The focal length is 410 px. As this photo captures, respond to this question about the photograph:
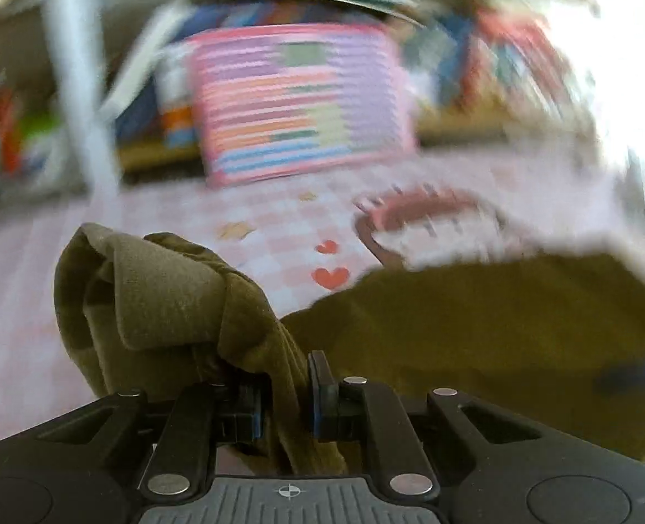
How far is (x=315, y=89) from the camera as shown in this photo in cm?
54.1

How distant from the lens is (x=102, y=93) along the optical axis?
44.2 cm

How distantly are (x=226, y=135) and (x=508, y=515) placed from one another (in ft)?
1.71

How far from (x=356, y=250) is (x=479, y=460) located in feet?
1.13

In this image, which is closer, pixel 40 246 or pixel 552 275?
pixel 552 275

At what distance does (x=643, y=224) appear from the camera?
0.48 meters

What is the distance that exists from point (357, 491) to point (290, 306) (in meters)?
0.28

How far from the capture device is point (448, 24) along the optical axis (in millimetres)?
628

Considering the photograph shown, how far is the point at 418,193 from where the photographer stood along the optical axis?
1.684 feet

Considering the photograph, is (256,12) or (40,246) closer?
(40,246)

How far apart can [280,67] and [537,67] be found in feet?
1.69

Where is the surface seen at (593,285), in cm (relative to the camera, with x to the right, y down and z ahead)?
(25.2, 2.1, 32.5)

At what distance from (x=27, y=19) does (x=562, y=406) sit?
948 mm

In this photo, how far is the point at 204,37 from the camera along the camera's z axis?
0.47 meters

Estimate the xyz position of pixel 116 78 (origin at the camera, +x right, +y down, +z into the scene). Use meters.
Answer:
(-0.254, -0.233, 0.437)

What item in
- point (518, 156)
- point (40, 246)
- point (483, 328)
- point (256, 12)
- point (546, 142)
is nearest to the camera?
point (483, 328)

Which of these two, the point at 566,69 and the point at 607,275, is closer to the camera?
the point at 607,275

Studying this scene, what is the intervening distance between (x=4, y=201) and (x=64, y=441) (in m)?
0.63

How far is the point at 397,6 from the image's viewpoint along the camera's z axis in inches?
20.63

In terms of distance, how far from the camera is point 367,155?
58.3 centimetres

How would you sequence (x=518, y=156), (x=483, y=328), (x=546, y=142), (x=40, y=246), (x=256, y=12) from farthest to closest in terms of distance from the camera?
(x=546, y=142) → (x=518, y=156) → (x=256, y=12) → (x=40, y=246) → (x=483, y=328)

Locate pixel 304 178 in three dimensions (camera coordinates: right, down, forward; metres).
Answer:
(-0.023, -0.111, 0.541)

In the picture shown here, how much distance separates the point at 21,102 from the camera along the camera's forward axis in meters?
0.54
